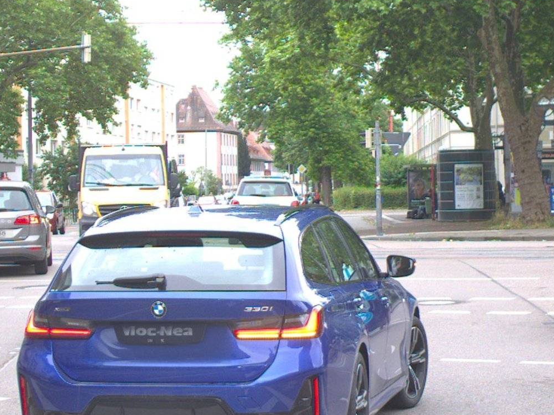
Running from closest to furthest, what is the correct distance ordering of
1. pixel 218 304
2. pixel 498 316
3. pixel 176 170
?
1. pixel 218 304
2. pixel 498 316
3. pixel 176 170

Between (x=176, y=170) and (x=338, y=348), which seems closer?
(x=338, y=348)

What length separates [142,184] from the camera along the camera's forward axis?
134 feet

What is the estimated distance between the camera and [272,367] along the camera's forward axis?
373 inches

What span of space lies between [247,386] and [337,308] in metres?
0.69

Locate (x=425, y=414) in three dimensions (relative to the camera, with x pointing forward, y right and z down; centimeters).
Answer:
(1304, 102, 141)

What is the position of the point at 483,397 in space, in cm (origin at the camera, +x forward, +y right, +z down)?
(1408, 152, 139)

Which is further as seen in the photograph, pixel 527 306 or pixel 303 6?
pixel 303 6

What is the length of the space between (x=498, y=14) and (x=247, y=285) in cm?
5134

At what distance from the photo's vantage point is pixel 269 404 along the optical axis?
30.8 feet

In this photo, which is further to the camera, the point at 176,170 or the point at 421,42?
the point at 421,42

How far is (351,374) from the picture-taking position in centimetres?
974

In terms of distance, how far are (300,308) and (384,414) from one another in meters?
1.72

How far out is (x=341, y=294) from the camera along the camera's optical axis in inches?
381

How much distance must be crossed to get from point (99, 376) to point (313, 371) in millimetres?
1081

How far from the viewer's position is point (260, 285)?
31.4 feet

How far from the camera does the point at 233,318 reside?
948 cm

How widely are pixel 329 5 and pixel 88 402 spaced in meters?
51.4

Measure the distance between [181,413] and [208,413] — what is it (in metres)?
0.13

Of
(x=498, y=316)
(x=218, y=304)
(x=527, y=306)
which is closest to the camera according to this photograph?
(x=218, y=304)

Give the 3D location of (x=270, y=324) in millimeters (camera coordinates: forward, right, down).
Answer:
(9446, -33, 579)

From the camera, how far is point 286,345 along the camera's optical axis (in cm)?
953

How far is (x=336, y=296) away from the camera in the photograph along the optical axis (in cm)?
994
